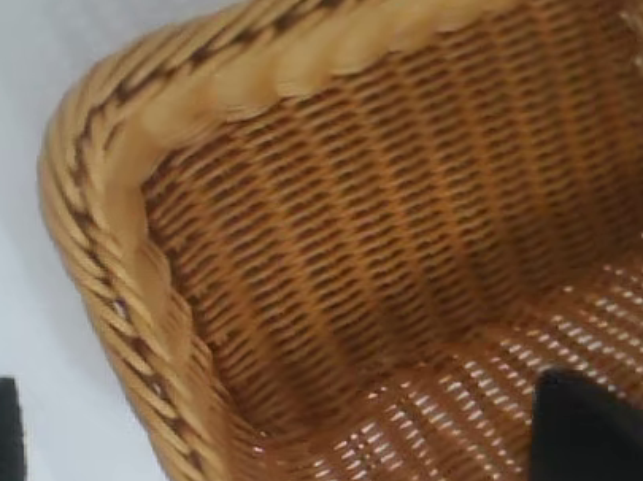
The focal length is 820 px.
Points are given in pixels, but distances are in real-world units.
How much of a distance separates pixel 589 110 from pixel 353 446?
170 mm

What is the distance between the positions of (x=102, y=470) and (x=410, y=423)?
119 mm

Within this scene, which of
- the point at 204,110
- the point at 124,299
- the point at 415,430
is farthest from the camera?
the point at 415,430

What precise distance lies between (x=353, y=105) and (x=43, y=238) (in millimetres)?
123

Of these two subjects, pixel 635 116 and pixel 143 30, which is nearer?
pixel 143 30

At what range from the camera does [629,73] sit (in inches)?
13.94

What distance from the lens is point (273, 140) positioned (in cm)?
29.9

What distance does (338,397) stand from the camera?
1.066 ft

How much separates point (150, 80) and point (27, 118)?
0.330 ft

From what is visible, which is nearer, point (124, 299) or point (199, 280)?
point (124, 299)

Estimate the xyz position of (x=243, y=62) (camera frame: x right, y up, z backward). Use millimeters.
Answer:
(-21, 47, -219)

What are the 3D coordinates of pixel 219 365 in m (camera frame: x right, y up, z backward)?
(-0.038, -0.047, -0.304)

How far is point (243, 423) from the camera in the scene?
30.7 cm

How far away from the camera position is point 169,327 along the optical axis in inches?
10.44

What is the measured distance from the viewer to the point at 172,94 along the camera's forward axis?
0.214 m

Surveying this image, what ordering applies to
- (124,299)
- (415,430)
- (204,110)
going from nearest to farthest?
(124,299)
(204,110)
(415,430)

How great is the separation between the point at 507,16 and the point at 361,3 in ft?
0.416

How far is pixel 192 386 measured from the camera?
269 millimetres

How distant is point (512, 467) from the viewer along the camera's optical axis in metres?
0.286

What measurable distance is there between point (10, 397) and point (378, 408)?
22.5 centimetres

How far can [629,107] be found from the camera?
1.170ft

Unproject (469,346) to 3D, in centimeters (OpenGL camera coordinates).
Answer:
(6.1, -4.4, -34.3)

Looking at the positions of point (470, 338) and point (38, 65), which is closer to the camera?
point (38, 65)
